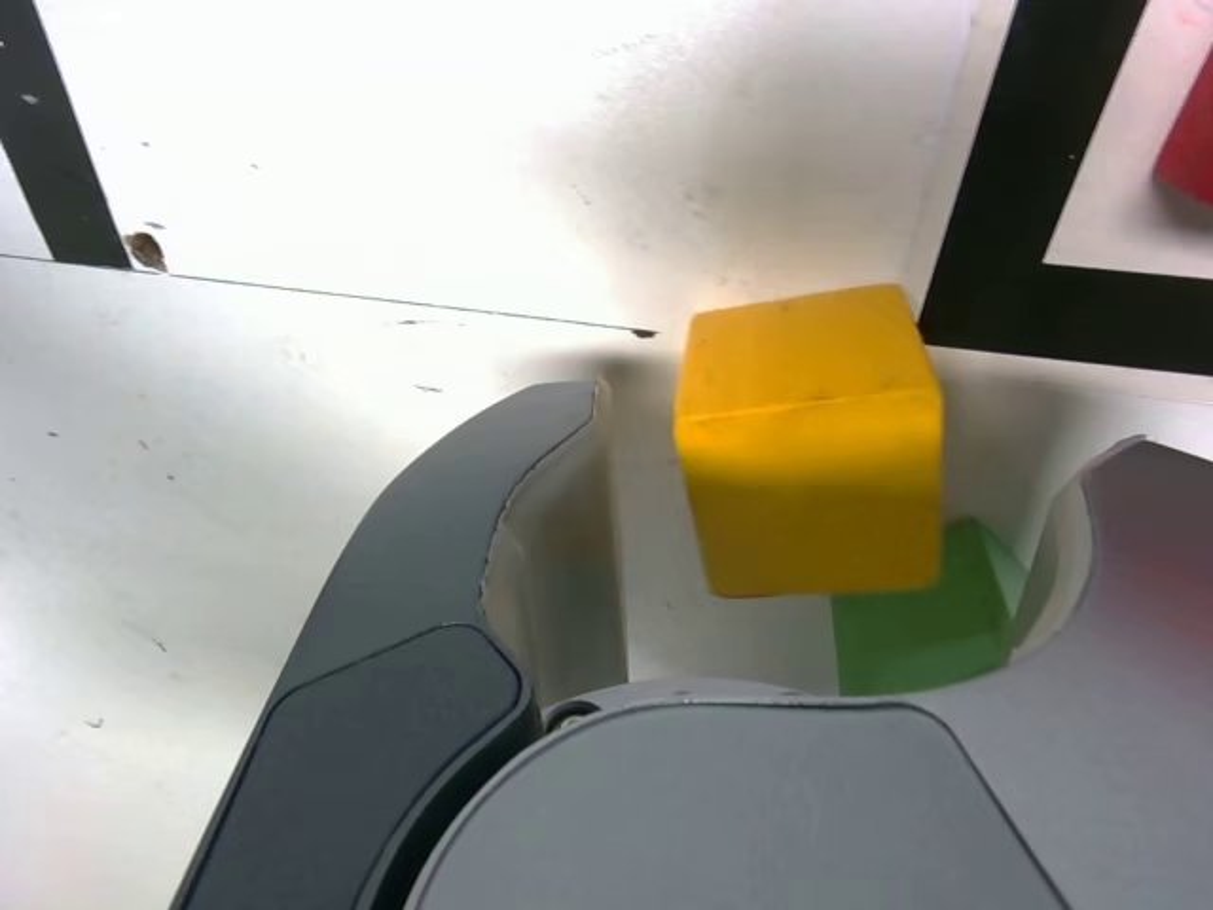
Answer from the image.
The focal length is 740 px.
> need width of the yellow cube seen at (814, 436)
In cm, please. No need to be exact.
4
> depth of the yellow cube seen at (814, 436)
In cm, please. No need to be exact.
11
